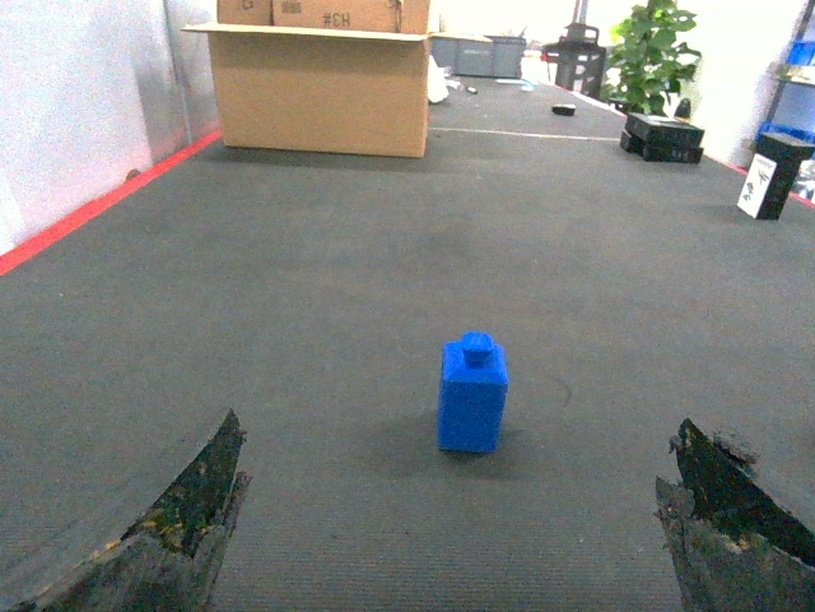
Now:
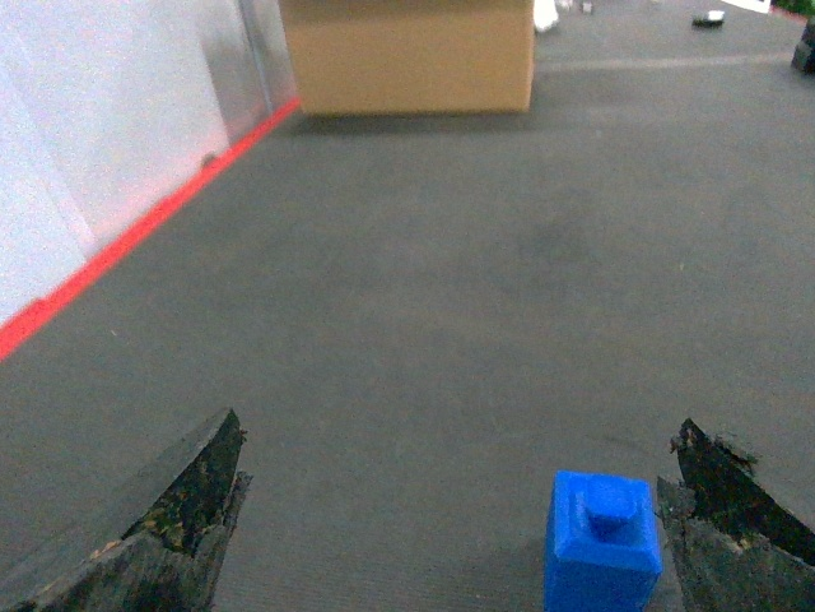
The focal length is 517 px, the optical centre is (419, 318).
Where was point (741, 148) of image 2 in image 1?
[582, 193]
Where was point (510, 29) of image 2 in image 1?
[408, 93]
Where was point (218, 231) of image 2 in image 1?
[151, 226]
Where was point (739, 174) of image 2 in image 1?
[579, 209]
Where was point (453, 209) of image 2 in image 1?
[363, 220]
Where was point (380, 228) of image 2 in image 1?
[301, 230]
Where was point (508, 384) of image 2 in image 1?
[410, 327]
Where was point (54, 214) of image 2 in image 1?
out of view
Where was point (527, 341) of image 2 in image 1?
[424, 302]
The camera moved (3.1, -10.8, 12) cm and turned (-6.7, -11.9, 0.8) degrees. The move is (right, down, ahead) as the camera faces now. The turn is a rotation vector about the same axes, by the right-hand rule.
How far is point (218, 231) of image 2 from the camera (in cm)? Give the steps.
Match in image 1: (151, 226)
Lens distortion: small
With the camera's turn undone = (151, 226) rotated by (6.7, 11.9, -0.8) degrees = (269, 175)
Disparity in y = 175 - 231 = -56 px
Pixels from centre = 175 - 318 = -143 px
Depth = (focal length · move down - pixels from centre · move ahead) / disparity = (517 · (-10.8) - (-143) · 12) / (-56) = (-5583.6 - (-1716)) / (-56) = -3867.6 / (-56) = 69.1 cm
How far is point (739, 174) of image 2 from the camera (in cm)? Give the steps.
Match in image 1: (579, 209)
Lens distortion: small
With the camera's turn undone = (579, 209) rotated by (6.7, 11.9, -0.8) degrees = (713, 127)
Disparity in y = 127 - 174 = -47 px
Pixels from centre = 127 - 318 = -191 px
Depth = (focal length · move down - pixels from centre · move ahead) / disparity = (517 · (-10.8) - (-191) · 12) / (-47) = (-5583.6 - (-2292)) / (-47) = -3291.6 / (-47) = 70.0 cm
